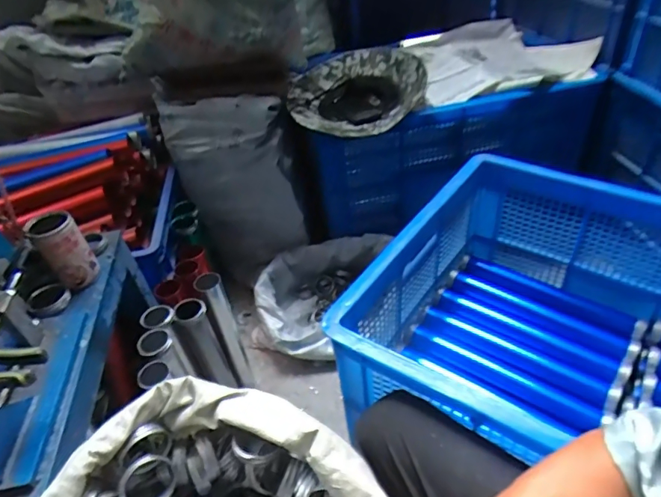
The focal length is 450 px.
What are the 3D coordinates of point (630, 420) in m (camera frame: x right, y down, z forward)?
(0.239, 0.137, 0.362)

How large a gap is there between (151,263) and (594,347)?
0.857m

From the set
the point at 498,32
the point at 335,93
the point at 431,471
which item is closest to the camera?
the point at 431,471

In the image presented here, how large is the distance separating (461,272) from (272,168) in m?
0.528

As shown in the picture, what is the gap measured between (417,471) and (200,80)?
3.299 ft

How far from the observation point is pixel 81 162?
96.8 cm

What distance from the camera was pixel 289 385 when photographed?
3.620 feet

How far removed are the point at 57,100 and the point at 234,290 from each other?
697mm

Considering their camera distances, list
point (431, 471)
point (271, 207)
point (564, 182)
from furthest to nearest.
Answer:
point (271, 207) > point (564, 182) > point (431, 471)

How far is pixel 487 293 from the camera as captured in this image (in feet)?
3.016

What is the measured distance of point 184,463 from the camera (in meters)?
0.520

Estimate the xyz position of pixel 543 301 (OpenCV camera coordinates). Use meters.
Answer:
(0.413, 0.102, 0.884)

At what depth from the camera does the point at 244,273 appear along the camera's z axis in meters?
1.306

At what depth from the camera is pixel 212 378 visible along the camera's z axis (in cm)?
94.4

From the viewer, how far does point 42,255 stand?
0.672 m

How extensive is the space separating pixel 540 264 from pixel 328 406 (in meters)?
0.558

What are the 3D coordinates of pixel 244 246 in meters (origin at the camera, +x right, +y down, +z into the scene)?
(-0.238, -0.005, 1.264)

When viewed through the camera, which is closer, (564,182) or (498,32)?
(564,182)

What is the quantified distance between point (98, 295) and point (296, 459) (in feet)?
1.342

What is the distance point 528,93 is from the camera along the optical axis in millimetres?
967

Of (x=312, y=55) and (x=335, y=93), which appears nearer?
(x=335, y=93)

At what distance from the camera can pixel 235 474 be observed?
517 mm

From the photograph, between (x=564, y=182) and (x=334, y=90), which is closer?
(x=564, y=182)
